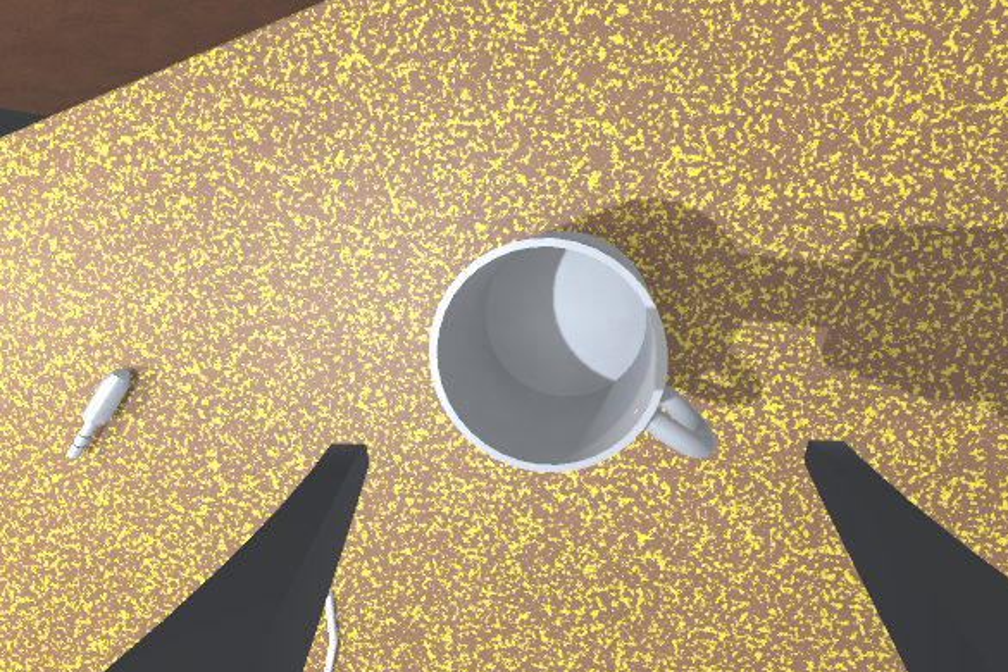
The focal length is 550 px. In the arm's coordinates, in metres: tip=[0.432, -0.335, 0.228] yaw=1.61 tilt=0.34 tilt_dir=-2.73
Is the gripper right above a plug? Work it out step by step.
Plug: at (100, 407)
Going straight down, the gripper lands at: (603, 315)
Error right in the picture ≈ -0.274 m
Error up in the picture ≈ -0.055 m
Picture right, in the arm's axes = (cos(yaw), sin(yaw)) = (cos(1.61), sin(1.61)) = (-0.039, 0.999)
Picture up, in the arm's axes = (-sin(yaw), cos(yaw)) = (-0.999, -0.039)
Move = error right · picture right + error up · picture up = -0.274 · (-0.039, 0.999) + (-0.055) · (-0.999, -0.039) = (0.066, -0.272) m
Goal = tip + move = (0.432, -0.335) + (0.066, -0.272) = (0.498, -0.607) m
Distance to move = √(0.066² + (-0.272)²) = 0.280 m
Lined up (within 0.02 m)? 0.280 ≥ 0.02, so no
